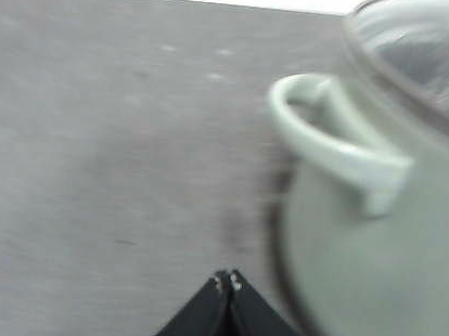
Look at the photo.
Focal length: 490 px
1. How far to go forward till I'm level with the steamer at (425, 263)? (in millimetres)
43 millimetres.
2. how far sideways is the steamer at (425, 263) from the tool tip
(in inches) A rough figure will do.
3 inches right.
